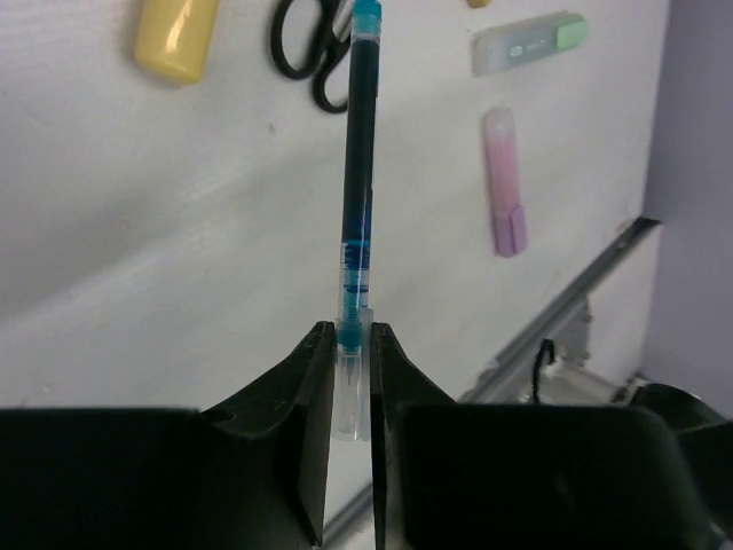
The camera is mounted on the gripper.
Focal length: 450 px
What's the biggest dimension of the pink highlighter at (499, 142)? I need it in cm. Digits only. 11.5
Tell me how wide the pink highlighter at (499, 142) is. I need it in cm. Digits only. 2.2
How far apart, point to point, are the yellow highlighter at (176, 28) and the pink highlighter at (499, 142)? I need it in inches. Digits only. 8.7
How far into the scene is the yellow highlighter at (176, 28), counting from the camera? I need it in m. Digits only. 0.154
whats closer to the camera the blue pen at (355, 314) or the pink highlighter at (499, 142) blue pen
